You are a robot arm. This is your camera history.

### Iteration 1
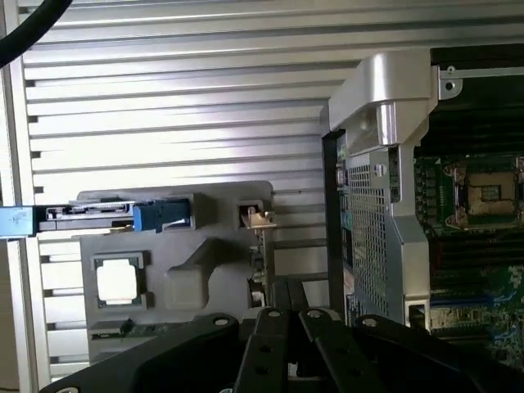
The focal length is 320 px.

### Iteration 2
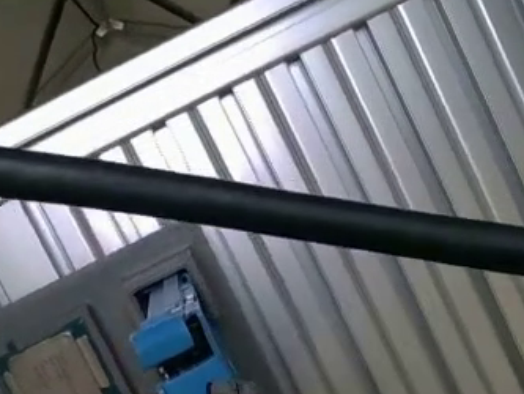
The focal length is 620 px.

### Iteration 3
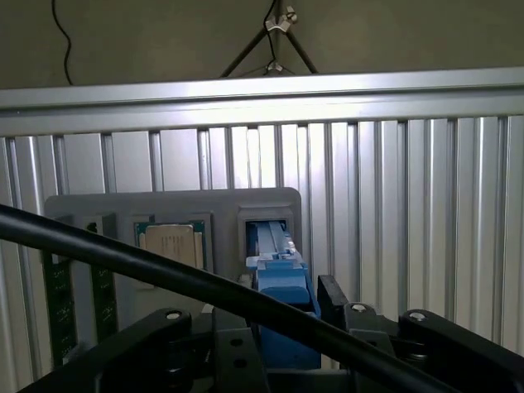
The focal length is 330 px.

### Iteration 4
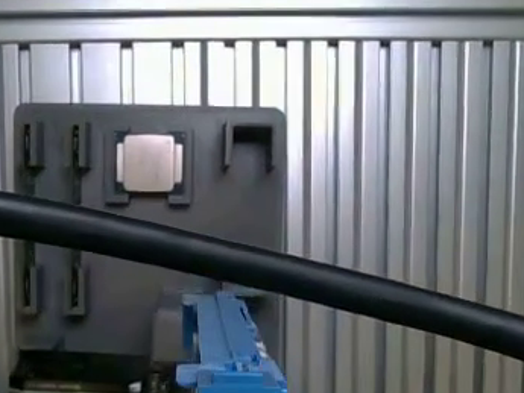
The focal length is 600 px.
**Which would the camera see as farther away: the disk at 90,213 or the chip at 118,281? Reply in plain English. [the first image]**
That would be the chip.

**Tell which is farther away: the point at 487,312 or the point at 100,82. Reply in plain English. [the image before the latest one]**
The point at 100,82 lies farther out.

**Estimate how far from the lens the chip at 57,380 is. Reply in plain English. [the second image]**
The chip at 57,380 sits about 30.0 cm away.

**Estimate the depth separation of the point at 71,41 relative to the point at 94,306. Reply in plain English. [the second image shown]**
The gap is 72.9 cm.

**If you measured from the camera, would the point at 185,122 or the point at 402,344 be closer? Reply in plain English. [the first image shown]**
the point at 402,344

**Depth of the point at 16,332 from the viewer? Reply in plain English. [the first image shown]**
The camera is 36.7 cm from the point at 16,332.

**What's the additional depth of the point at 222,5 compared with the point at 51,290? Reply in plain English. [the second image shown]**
Estimated 87.5 cm.

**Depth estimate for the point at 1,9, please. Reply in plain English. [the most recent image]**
It's roughly 45.0 cm from the lens.

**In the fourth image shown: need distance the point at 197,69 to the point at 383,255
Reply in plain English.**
I'd say 20.5 cm.

